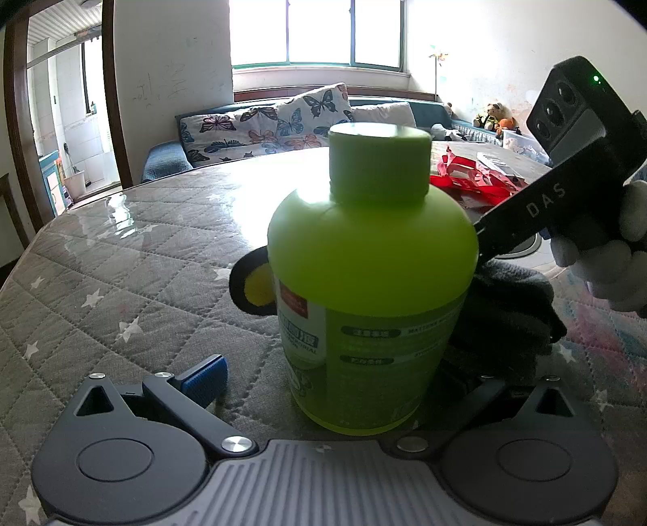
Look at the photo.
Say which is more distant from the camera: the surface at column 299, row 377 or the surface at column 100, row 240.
the surface at column 100, row 240
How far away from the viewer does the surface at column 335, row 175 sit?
77 millimeters
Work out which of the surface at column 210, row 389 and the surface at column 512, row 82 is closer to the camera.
the surface at column 210, row 389
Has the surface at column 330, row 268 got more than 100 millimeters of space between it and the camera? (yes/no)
no
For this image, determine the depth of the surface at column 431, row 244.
74 millimeters
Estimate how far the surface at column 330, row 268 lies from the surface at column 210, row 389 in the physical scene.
88 millimeters
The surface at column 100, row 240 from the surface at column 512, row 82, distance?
2739 millimeters
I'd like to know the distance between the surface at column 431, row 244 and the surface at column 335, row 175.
31 millimeters
